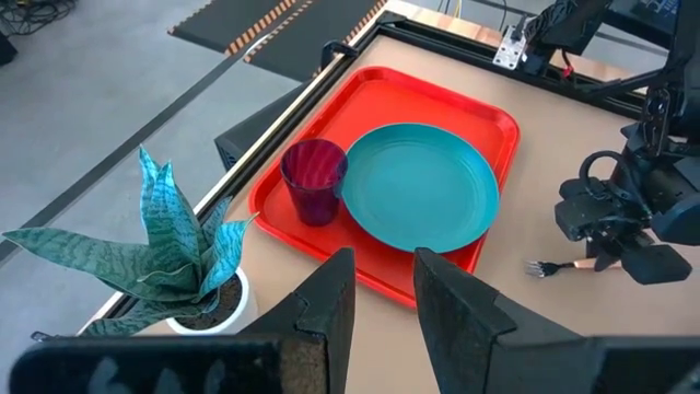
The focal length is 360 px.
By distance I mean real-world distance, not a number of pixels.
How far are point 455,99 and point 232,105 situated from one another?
5.363ft

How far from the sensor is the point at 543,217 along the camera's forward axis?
59.4cm

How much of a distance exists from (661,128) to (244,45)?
8.281 feet

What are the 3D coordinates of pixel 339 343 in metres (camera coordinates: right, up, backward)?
(-0.003, -0.029, -0.073)

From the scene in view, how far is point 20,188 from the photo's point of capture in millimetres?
1681

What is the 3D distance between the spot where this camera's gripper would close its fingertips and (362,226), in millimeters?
413

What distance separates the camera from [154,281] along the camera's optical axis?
28.1 centimetres

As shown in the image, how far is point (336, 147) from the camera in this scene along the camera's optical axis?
49.4 cm

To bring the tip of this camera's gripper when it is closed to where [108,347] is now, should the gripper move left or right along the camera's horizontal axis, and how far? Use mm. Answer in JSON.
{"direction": "left", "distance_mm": 34}

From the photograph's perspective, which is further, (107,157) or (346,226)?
(107,157)

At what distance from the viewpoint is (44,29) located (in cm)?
239.8

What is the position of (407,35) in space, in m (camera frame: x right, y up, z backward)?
(0.134, 0.408, -0.876)

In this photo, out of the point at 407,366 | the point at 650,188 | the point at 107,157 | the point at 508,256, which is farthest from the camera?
the point at 107,157

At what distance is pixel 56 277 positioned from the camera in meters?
1.435

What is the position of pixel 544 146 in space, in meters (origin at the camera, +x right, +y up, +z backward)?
(0.374, 0.106, -0.691)

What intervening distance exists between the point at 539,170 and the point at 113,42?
2.800m

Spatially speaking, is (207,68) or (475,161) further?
(207,68)

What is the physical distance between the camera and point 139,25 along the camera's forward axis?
250.9 cm

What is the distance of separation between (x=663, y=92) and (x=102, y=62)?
9.170 feet

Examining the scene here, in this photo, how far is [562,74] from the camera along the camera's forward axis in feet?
2.576

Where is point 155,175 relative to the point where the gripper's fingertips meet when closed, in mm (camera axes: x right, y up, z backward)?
(-172, 39, -179)

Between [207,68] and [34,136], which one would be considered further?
[207,68]

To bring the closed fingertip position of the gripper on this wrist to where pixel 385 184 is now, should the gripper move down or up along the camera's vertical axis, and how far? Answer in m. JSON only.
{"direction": "up", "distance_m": 0.046}

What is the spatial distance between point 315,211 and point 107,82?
7.501 feet

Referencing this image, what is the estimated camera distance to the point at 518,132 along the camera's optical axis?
2.231 ft

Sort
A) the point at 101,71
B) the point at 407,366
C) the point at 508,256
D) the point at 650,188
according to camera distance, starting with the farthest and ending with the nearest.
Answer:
the point at 101,71
the point at 508,256
the point at 407,366
the point at 650,188

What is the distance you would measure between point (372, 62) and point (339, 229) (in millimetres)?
460
